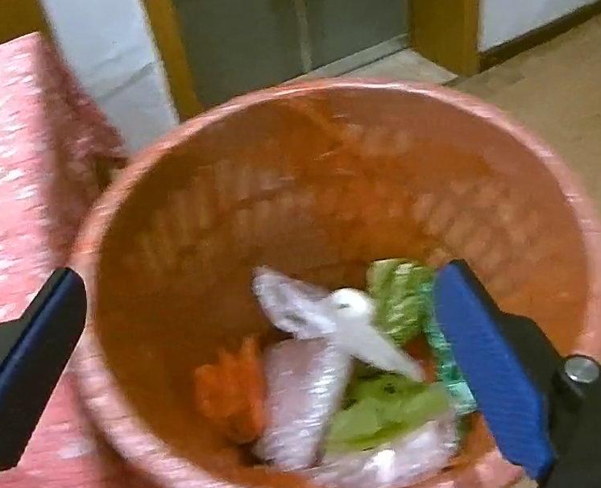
<question>Could you tell me how far apart pixel (489, 150) and pixel (367, 225) really are? (Unit: millimeters) Number only.</question>
<answer>130</answer>
<question>Please report the distance between the lens and pixel (489, 150). (Unit: millimeters) Number only.</question>
<answer>294</answer>
<question>From this vantage point, how far off is pixel (367, 225)? (Unit: millimeters) Number only.</question>
<answer>398</answer>
